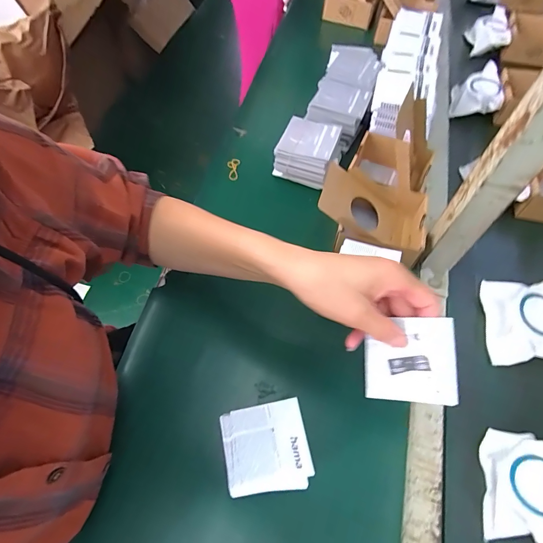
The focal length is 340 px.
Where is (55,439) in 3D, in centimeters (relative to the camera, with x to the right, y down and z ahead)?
(-16.0, 12.5, 23.3)

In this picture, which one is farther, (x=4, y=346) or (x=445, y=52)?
(x=445, y=52)

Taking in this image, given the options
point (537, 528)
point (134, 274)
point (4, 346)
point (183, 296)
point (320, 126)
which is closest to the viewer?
point (4, 346)

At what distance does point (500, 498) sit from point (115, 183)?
0.504 m

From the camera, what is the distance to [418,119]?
1.721 ft

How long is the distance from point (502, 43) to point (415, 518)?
90.7 cm

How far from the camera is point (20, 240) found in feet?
0.756

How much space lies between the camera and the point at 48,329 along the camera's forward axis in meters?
0.229

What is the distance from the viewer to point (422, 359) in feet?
0.991

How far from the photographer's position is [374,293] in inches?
11.33

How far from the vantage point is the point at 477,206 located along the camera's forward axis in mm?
387

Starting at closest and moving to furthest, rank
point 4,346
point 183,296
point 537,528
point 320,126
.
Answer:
point 4,346
point 537,528
point 183,296
point 320,126

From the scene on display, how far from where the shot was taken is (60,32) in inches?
40.14

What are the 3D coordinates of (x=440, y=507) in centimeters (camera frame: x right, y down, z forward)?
(17.3, 24.4, 34.1)

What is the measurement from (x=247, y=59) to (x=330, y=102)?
69.7 centimetres

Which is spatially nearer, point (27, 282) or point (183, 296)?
point (27, 282)

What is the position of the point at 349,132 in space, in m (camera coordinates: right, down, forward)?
(0.123, -0.220, 0.580)

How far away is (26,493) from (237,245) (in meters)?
0.248

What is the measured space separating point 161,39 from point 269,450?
2128mm

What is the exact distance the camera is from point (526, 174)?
35.2cm

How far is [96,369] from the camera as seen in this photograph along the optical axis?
0.891 ft

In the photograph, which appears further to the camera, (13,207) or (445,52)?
(445,52)

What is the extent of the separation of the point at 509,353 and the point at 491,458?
130 mm
